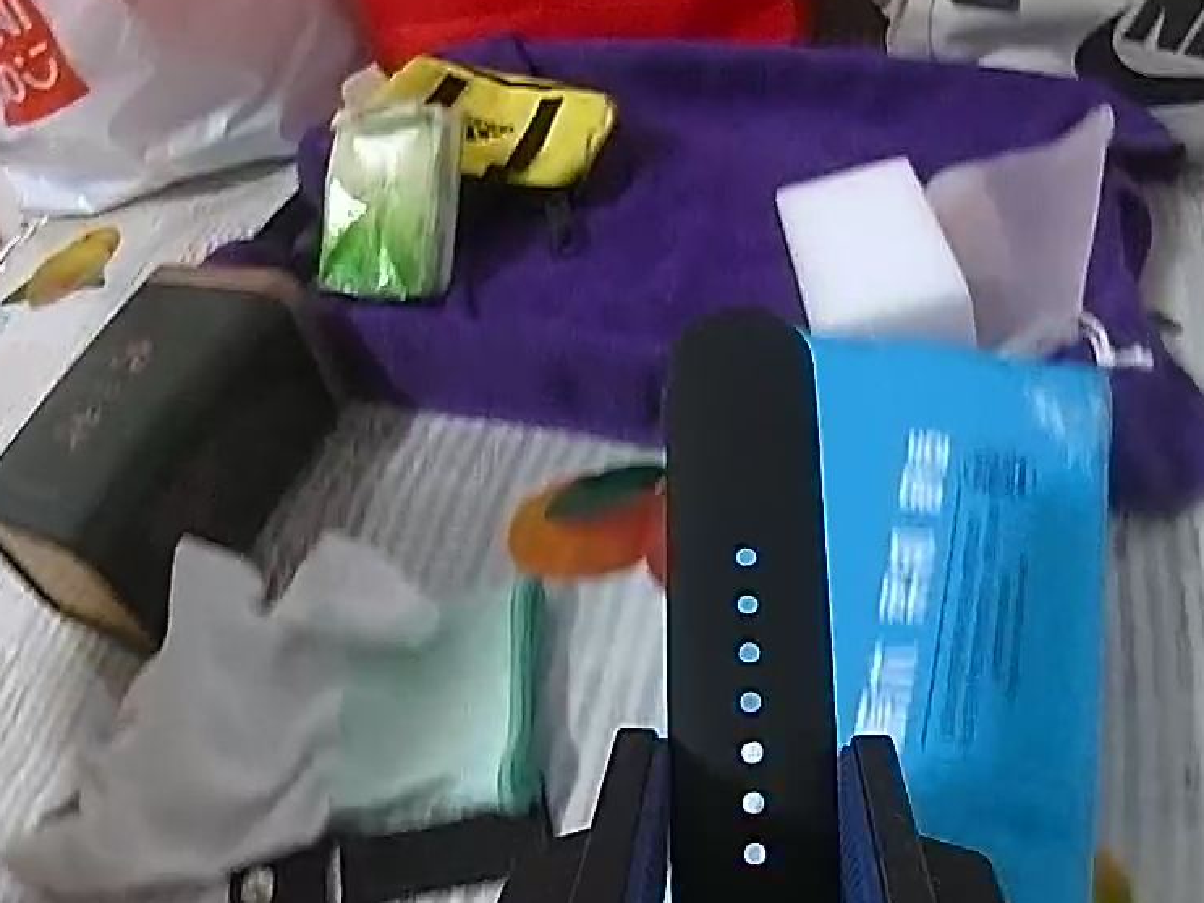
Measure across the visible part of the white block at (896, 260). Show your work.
Actual size ≈ 5.0 cm
Opposite edges: (798, 286), (950, 247)
Size in pixels = sqrt((950 - 798)^2 + (286 - 247)^2) = 157 px
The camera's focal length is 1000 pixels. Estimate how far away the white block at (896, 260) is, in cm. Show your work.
Distance from the camera = focal length * actual size / size in pixels = 1000 * 5.0 / 157 = 31.8 cm
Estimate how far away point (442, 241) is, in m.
0.36
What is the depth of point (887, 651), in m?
0.20
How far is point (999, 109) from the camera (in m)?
0.39
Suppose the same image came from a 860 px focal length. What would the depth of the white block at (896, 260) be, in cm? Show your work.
Distance from the camera = focal length * actual size / size in pixels = 860 * 5.0 / 157 = 27.4 cm
